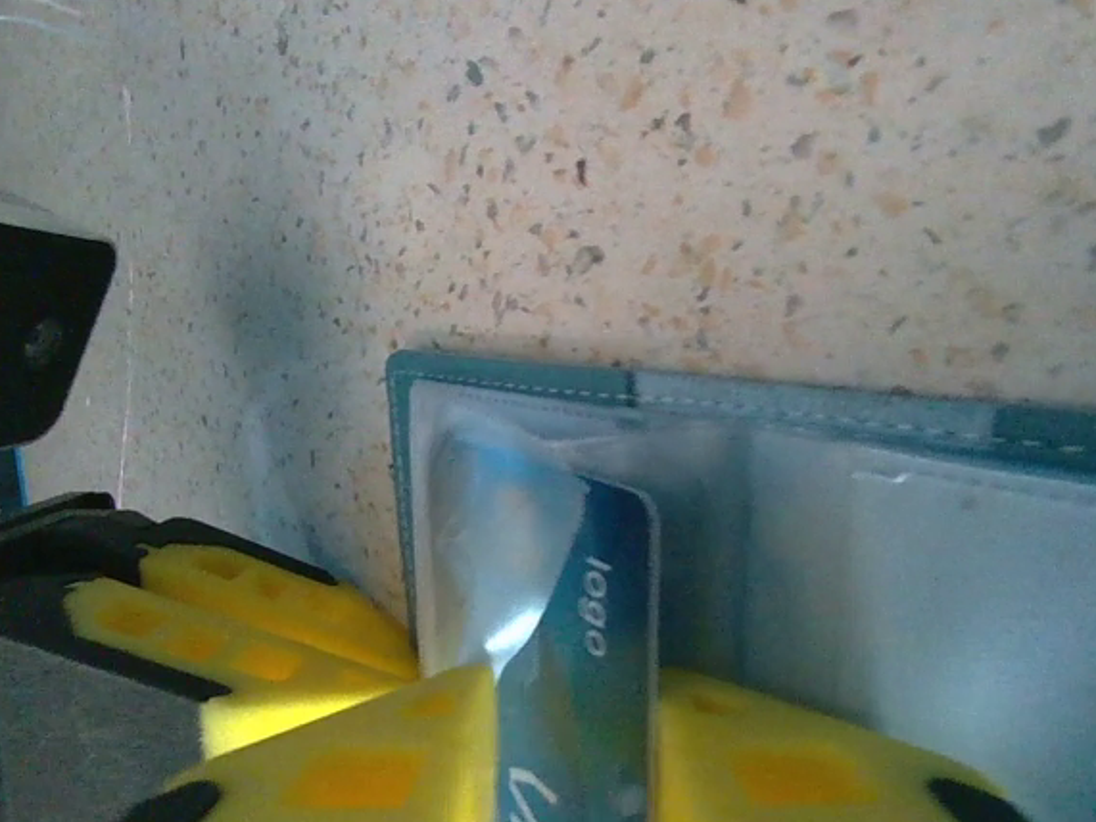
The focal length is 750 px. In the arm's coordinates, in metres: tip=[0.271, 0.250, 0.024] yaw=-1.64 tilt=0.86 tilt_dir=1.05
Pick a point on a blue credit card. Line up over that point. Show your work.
Blue credit card: at (578, 690)
Where the gripper would land: (577, 699)
Gap right in the picture ~ 0.001 m
Gap up in the picture ~ 0.001 m
Picture right, in the arm's axes = (cos(yaw), sin(yaw)) = (cos(-1.64), sin(-1.64)) = (-0.069, -0.998)
Picture up, in the arm's axes = (-sin(yaw), cos(yaw)) = (0.998, -0.069)
Move = gap right * picture right + gap up * picture up = 0.001 * (-0.069, -0.998) + 0.001 * (0.998, -0.069) = (0.001, -0.001) m
New position = tip + move = (0.271, 0.250) + (0.001, -0.001) = (0.272, 0.249) m
Distance to move = sqrt(0.001**2 + (-0.001)**2) = 0.001 m
Lined up already (within 0.02 m)? 0.001 < 0.02, so yes
